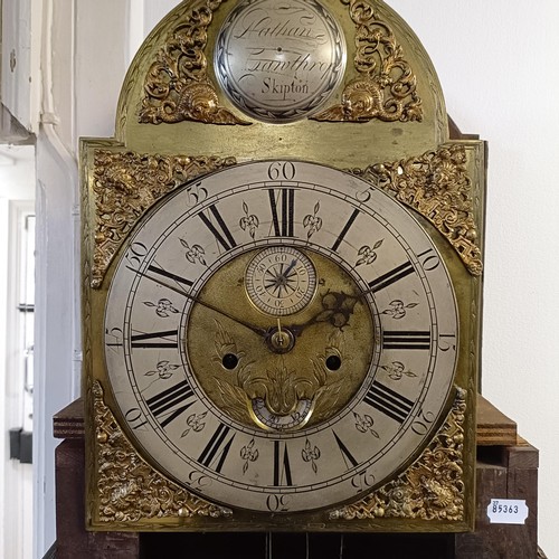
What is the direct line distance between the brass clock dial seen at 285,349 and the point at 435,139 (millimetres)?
roughly 202 mm
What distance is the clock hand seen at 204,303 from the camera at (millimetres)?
roughly 731 mm
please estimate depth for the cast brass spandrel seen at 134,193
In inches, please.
roughly 28.9 in
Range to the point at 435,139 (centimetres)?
roughly 73.5 cm
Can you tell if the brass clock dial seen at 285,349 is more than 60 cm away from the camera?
yes
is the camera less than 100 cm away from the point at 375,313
yes
